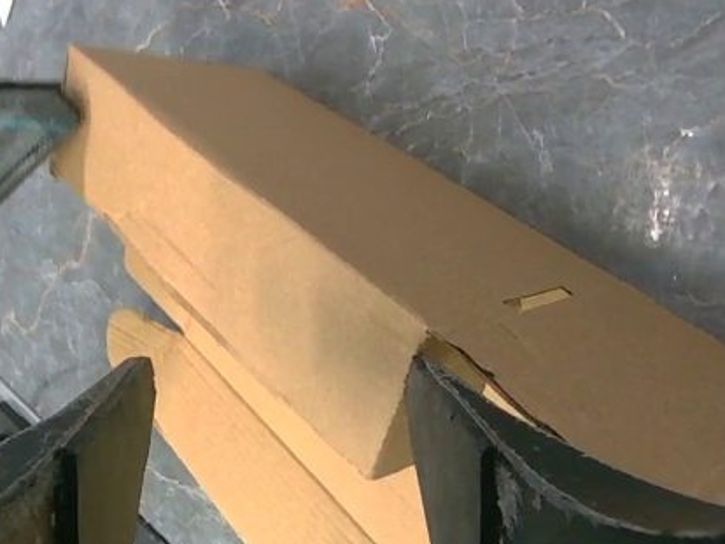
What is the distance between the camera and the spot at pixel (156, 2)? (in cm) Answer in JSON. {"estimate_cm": 35.1}
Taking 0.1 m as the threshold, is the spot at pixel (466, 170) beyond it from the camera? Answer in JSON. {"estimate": true}
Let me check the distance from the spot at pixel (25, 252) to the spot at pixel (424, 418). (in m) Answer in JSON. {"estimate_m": 0.449}
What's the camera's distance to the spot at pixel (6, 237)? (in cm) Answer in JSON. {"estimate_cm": 51.4}
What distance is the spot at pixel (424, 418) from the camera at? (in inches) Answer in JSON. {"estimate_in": 5.2}
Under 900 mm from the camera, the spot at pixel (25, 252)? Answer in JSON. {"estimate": true}
